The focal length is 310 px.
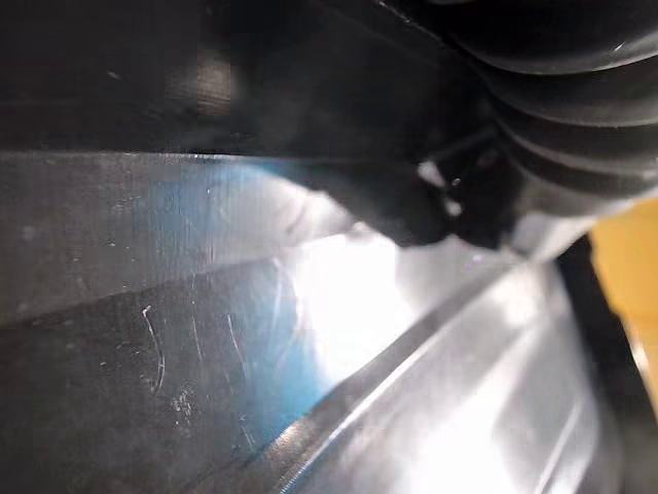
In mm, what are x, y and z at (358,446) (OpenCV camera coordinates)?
(5, 49, 81)

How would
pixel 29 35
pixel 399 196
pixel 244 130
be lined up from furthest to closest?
1. pixel 399 196
2. pixel 244 130
3. pixel 29 35

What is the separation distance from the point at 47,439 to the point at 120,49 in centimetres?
6.2

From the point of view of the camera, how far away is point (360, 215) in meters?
0.097

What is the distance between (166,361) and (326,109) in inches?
2.59

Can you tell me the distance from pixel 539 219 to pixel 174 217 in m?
0.095

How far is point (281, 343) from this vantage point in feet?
0.251

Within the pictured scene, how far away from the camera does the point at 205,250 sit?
0.068 meters

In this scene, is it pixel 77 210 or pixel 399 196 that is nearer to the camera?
pixel 77 210

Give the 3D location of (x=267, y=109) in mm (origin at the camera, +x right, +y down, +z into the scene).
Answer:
(-15, -30, 65)

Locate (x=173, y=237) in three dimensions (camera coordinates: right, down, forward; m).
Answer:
(-0.034, -0.004, 0.064)

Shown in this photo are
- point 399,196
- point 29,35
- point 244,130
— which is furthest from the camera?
point 399,196

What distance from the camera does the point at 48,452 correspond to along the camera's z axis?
0.161ft

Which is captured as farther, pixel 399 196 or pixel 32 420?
pixel 399 196

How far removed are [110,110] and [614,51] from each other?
0.248 ft

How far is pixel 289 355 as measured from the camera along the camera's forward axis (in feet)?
0.253

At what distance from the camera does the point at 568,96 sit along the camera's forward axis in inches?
2.11

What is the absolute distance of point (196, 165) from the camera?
0.226 feet

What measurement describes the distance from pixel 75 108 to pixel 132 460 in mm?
62

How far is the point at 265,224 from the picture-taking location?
0.253 feet

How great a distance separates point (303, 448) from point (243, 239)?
0.167ft

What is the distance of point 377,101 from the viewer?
0.082 metres
